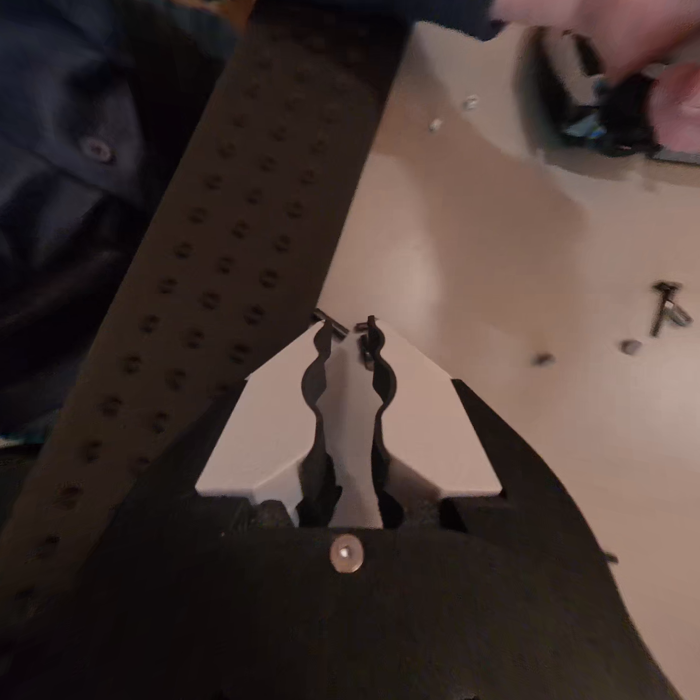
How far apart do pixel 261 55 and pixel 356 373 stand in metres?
0.200

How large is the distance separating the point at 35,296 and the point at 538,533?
0.242 meters

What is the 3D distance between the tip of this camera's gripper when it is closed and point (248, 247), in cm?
7.0

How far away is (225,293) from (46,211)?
9.8 cm

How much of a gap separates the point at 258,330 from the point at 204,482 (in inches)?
3.95

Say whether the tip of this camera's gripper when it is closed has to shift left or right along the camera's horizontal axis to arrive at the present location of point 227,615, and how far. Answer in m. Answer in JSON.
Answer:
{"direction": "left", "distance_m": 0.018}

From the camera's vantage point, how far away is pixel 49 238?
0.154m

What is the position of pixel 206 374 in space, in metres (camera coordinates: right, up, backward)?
(-0.073, -0.013, -0.148)

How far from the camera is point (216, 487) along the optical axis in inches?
2.48

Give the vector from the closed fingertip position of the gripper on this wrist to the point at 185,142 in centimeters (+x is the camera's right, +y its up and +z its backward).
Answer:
(-11.7, 13.1, -5.4)

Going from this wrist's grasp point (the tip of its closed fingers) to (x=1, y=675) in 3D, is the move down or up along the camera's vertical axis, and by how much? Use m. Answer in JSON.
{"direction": "down", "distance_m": 0.149}

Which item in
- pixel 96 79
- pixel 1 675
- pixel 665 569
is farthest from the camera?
pixel 665 569

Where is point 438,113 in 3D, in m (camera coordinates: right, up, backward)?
(0.063, 0.170, -0.211)

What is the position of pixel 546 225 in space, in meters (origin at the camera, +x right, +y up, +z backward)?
(0.139, 0.088, -0.207)

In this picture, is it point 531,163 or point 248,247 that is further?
point 531,163

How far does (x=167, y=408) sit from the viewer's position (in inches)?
5.67

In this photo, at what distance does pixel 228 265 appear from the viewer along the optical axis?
0.517 ft

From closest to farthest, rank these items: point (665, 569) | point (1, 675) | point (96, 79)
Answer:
point (1, 675)
point (96, 79)
point (665, 569)

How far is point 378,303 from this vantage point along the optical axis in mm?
186

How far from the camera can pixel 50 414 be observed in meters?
0.254

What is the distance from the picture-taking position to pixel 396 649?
0.131ft

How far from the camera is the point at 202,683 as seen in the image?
37 mm

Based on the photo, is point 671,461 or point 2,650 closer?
point 2,650

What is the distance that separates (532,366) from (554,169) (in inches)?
5.83

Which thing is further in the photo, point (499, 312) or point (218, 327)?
point (499, 312)

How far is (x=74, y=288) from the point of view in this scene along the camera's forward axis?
17.7 cm

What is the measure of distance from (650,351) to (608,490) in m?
0.099
